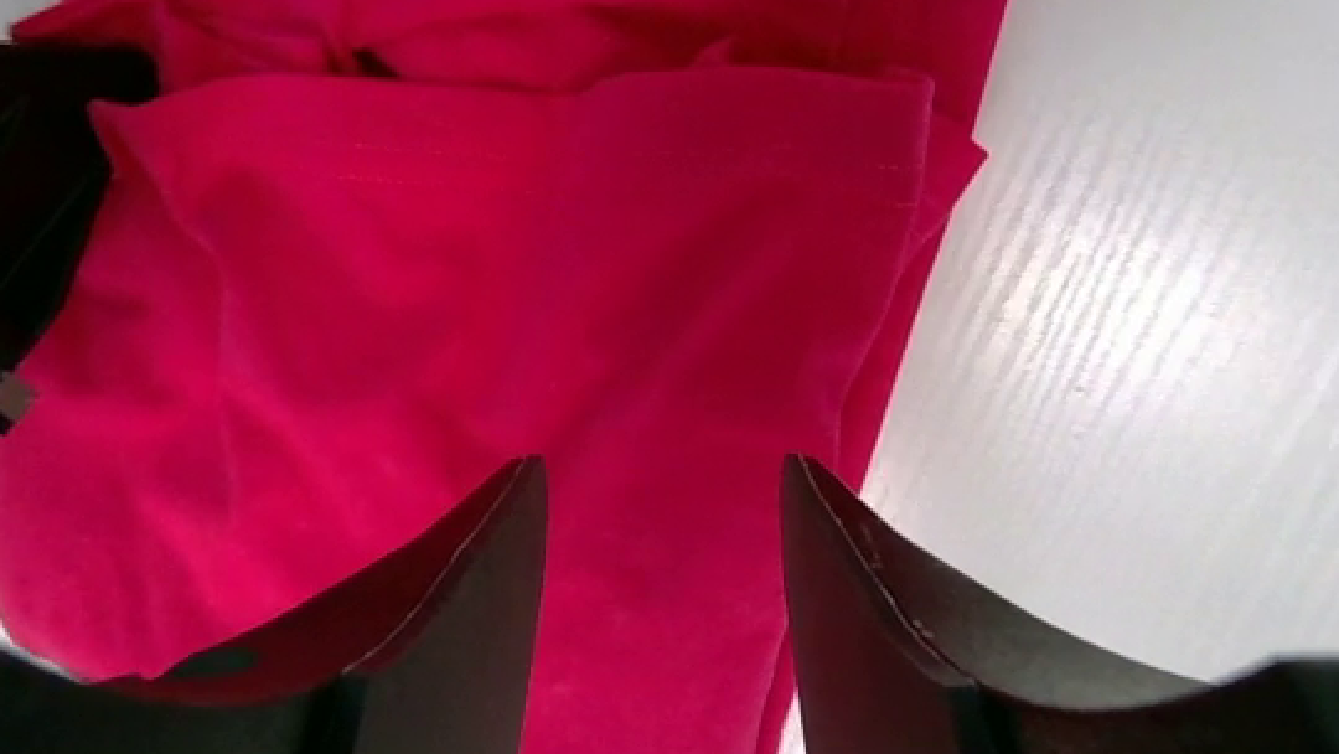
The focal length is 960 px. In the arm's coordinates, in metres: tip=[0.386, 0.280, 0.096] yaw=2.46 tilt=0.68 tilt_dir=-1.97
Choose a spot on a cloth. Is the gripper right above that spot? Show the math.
Cloth: at (489, 251)
Where the gripper would land: (726, 368)
Gap right in the image ≈ -0.058 m
Gap up in the image ≈ 0.022 m
Image right, in the arm's axes = (cos(yaw), sin(yaw)) = (cos(2.46), sin(2.46)) = (-0.777, 0.630)
Image up, in the arm's axes = (-sin(yaw), cos(yaw)) = (-0.630, -0.777)
Move = gap right × image right + gap up × image up = -0.058 × (-0.777, 0.630) + 0.022 × (-0.630, -0.777) = (0.031, -0.054) m
Target = tip + move = (0.386, 0.280) + (0.031, -0.054) = (0.417, 0.226) m
Distance to move = √(0.031² + (-0.054)²) = 0.062 m
Lined up (within 0.02 m)? 0.062 ≥ 0.02, so no
